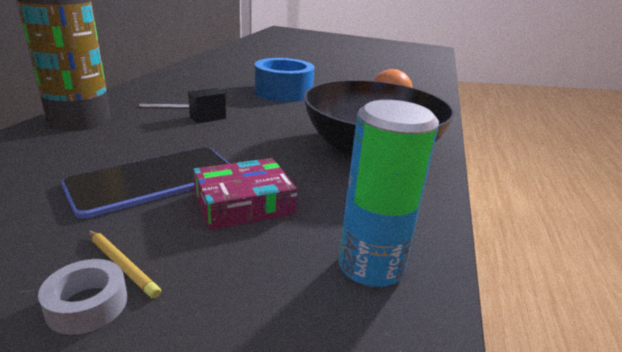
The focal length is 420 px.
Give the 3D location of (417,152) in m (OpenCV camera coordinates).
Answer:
(0.067, -0.014, 0.260)

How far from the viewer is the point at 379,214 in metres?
0.281

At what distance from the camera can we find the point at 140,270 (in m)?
0.316

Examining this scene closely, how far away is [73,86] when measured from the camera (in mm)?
503

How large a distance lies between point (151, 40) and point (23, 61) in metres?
0.334

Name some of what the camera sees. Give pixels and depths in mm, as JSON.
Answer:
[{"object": "can", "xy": [385, 190], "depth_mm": 272}]

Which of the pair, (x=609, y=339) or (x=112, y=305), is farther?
(x=609, y=339)

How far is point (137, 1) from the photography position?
2.898ft

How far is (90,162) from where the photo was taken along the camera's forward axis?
45.9 centimetres

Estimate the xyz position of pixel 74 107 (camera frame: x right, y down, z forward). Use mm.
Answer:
(-293, -85, 514)

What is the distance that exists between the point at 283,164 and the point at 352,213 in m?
0.204

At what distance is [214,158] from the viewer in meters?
0.471

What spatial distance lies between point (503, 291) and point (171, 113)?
3.973ft

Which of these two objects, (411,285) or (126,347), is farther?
(411,285)

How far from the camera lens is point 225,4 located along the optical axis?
4.120 ft

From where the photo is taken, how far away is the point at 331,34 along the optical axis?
4.137 feet

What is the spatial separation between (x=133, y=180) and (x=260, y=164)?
0.128 metres

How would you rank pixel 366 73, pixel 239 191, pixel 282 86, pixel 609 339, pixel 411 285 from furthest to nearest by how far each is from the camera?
pixel 609 339 → pixel 366 73 → pixel 282 86 → pixel 239 191 → pixel 411 285
